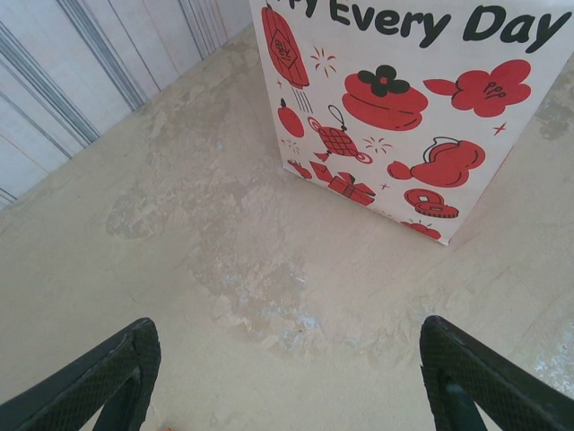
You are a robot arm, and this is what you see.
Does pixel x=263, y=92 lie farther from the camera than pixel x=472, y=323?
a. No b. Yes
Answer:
b.
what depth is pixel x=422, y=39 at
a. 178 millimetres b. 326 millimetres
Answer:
a.
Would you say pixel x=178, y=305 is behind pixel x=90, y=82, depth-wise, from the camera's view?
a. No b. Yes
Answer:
a.
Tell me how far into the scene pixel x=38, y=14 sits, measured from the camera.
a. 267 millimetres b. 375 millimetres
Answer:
b.
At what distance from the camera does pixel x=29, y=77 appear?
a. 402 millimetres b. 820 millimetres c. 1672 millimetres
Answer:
a.
